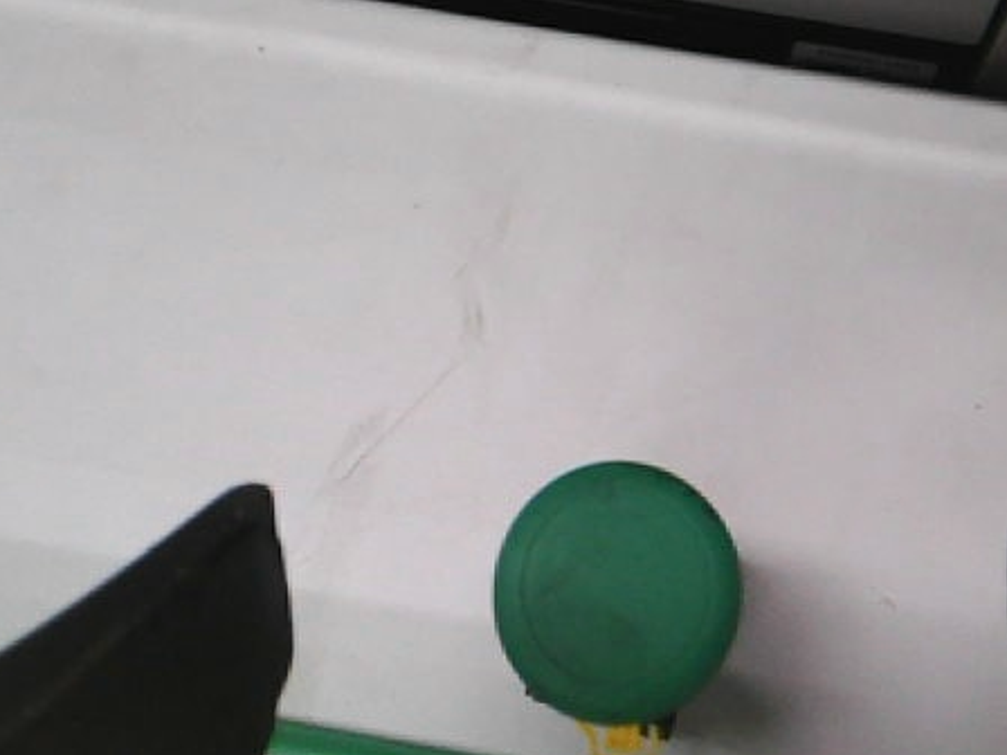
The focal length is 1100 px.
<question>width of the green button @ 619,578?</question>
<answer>37 mm</answer>
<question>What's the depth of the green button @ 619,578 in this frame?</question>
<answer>168 mm</answer>
